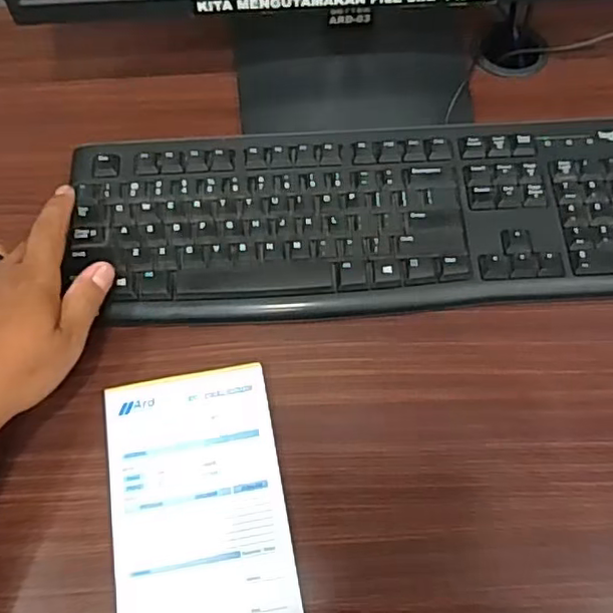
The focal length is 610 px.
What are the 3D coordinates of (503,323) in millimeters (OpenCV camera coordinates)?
(137, 12, 429)

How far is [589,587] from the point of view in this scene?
0.354 meters

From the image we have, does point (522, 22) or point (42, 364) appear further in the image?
point (522, 22)

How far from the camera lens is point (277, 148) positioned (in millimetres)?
471

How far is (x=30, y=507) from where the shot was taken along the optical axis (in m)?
0.375

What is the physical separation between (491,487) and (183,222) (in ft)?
0.911

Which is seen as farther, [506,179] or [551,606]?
[506,179]

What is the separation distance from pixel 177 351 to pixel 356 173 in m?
0.187

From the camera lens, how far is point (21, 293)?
1.201 feet

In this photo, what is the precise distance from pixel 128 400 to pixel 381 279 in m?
0.191

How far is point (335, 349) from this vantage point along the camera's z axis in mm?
422

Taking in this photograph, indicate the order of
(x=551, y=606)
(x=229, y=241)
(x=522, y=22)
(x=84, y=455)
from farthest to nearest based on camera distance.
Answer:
(x=522, y=22) > (x=229, y=241) > (x=84, y=455) > (x=551, y=606)

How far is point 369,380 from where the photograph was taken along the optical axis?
411 mm

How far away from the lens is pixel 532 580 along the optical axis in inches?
13.93

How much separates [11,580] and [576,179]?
469mm

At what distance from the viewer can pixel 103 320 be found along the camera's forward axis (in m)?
0.418

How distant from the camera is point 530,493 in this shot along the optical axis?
37.7cm

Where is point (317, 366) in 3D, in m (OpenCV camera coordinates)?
(0.007, 0.042, 0.417)

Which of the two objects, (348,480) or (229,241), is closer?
(348,480)

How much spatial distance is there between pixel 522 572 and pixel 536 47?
43.0cm

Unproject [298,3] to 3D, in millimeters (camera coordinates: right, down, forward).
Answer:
(-6, -219, 457)

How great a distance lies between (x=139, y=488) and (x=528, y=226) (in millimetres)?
321

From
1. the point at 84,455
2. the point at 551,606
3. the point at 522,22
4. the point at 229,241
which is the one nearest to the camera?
the point at 551,606
